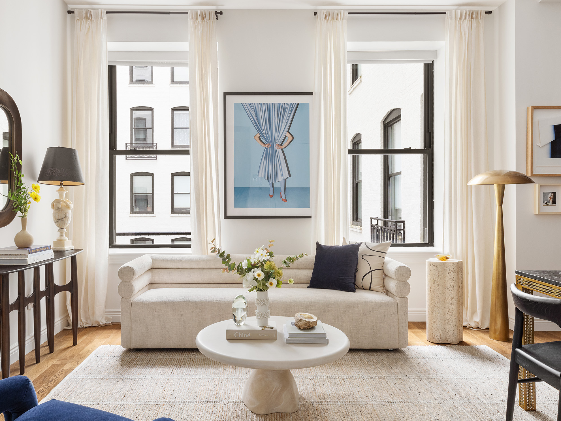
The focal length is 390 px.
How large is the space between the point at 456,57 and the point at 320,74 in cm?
134

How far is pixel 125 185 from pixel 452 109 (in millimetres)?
3456

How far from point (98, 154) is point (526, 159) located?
13.2 ft

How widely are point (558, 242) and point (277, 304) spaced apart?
8.86 ft

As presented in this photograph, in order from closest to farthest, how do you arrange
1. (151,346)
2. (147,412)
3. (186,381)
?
(147,412), (186,381), (151,346)

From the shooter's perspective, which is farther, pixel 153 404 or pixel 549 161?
pixel 549 161

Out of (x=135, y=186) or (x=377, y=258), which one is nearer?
(x=377, y=258)

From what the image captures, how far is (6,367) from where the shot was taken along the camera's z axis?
7.36 ft

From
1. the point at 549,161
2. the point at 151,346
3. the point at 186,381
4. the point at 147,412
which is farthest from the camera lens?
the point at 549,161

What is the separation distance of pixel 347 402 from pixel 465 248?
2.26 metres

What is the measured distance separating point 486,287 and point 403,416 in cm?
223

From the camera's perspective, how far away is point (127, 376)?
8.53 ft

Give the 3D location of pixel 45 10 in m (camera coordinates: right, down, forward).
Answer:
(-2.10, -1.78, 3.32)

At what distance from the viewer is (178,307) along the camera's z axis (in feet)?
9.91

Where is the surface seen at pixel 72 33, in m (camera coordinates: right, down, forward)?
(-2.09, -1.77, 3.76)

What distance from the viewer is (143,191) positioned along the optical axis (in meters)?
4.14

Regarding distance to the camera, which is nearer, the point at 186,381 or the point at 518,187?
the point at 186,381

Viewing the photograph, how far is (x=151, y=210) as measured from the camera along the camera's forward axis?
417cm

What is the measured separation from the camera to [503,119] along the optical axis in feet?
13.0

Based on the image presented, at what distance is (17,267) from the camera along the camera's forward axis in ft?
7.69

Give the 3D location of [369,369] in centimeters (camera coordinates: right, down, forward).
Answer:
(63, 113, 284)

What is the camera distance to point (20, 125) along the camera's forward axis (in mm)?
2921

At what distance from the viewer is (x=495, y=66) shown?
401 cm
